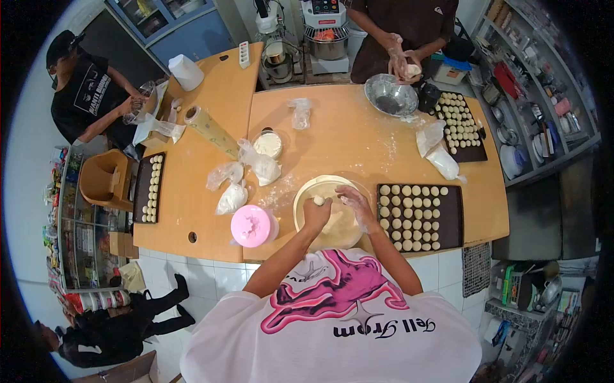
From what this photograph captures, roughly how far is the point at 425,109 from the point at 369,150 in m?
0.342

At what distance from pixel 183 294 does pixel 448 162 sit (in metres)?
1.990

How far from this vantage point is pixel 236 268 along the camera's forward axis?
1396mm

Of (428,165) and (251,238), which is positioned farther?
(428,165)

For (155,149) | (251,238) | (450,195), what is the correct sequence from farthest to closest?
(155,149)
(450,195)
(251,238)

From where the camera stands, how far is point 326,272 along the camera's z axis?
1.081 feet

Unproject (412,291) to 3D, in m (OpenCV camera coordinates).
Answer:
(0.233, 0.218, 0.349)

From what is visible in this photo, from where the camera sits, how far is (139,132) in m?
0.666

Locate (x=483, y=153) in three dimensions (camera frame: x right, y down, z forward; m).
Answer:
(0.774, -0.174, 0.589)

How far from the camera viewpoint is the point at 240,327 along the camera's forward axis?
0.199m

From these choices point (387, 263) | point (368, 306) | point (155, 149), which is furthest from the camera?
point (155, 149)

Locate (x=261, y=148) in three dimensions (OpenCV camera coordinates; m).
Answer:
(-0.169, -0.167, 0.707)

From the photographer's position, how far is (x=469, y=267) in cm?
112.2

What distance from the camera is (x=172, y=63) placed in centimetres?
70.5

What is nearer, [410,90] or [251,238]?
[251,238]

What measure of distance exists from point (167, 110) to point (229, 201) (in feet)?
2.469

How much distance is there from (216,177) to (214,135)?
0.660 feet

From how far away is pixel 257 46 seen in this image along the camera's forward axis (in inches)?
34.63

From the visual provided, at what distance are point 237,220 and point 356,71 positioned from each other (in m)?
0.741

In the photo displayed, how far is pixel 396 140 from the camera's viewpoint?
67.5cm

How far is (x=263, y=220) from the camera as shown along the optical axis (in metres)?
0.525

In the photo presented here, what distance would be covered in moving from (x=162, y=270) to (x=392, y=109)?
2.159 metres
